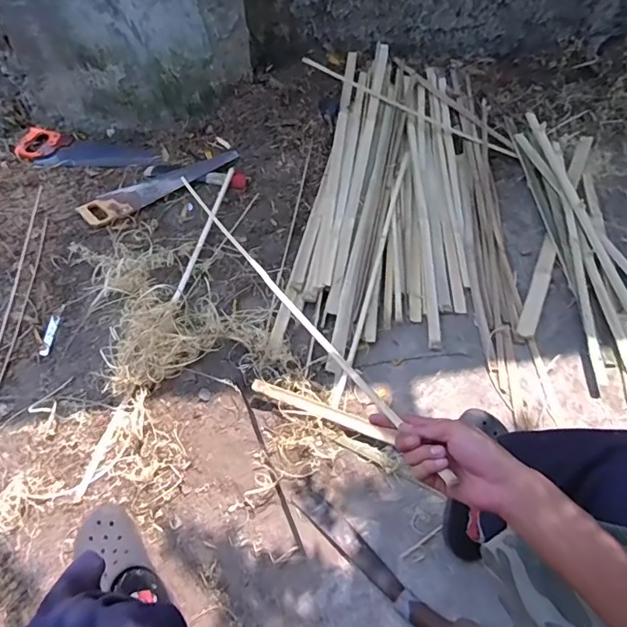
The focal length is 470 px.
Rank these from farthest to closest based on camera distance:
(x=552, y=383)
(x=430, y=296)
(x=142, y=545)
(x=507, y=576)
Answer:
(x=430, y=296) → (x=552, y=383) → (x=142, y=545) → (x=507, y=576)

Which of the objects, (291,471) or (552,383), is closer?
(291,471)

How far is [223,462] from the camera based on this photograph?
1.041 m

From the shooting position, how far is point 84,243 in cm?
134.7

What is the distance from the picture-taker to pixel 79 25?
133.0cm

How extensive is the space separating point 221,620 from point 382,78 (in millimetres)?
1666

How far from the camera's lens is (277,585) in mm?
925

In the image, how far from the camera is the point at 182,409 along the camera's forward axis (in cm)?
107.7

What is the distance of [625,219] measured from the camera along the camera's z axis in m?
1.522

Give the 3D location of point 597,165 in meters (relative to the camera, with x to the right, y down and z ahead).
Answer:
(0.974, -0.510, 1.663)

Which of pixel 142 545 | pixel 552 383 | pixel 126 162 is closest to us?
pixel 142 545

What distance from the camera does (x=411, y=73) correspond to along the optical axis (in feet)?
5.745

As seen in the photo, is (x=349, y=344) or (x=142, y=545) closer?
(x=142, y=545)

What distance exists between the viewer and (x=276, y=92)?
1.594 metres

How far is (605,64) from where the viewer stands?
73.29 inches

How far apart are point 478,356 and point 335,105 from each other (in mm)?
1007

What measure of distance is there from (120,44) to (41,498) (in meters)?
1.281

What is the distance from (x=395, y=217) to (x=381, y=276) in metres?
0.225

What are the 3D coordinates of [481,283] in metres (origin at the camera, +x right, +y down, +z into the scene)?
(0.465, -0.083, 1.339)

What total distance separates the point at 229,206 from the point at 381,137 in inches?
21.81

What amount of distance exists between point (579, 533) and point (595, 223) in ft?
4.143

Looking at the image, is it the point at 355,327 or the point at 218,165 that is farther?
the point at 218,165

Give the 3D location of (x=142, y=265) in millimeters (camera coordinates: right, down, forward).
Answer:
(-466, -131, 1261)
